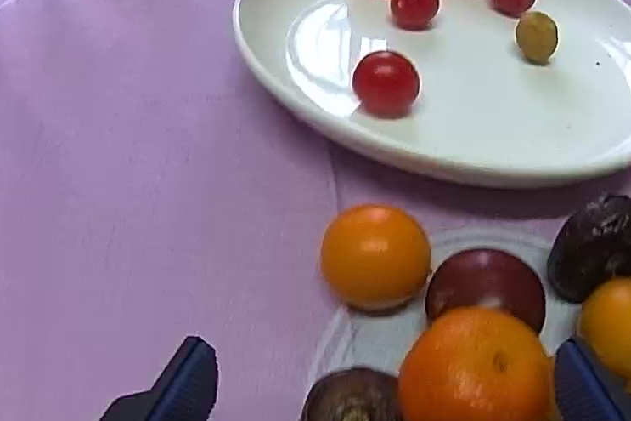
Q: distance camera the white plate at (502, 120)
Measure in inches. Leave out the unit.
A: 10.2
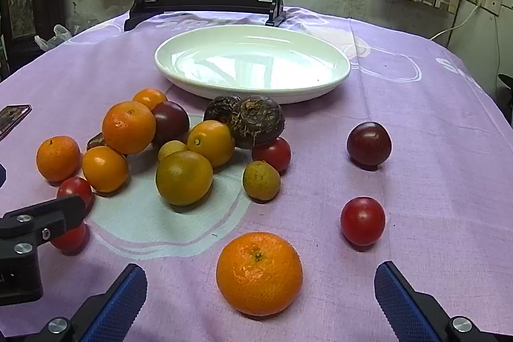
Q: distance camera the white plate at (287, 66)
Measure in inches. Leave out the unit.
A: 14.8
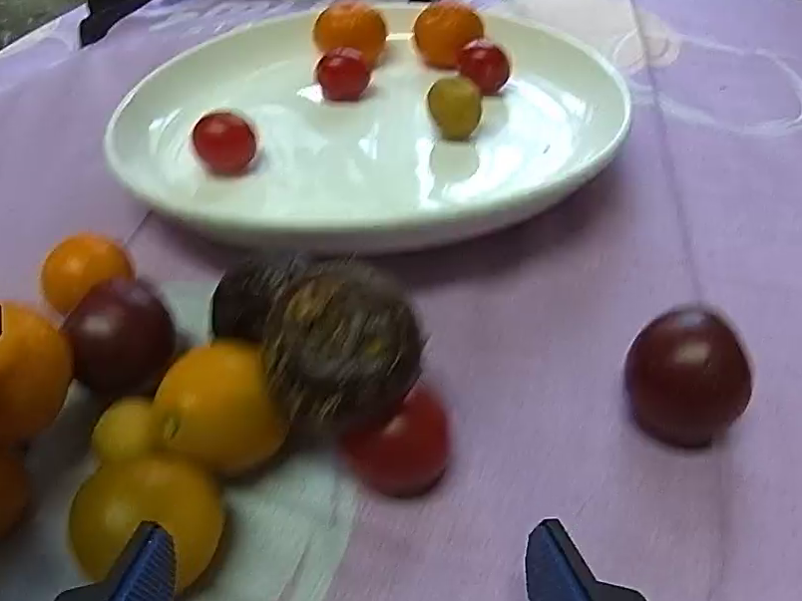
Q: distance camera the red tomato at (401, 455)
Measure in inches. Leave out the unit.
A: 6.1
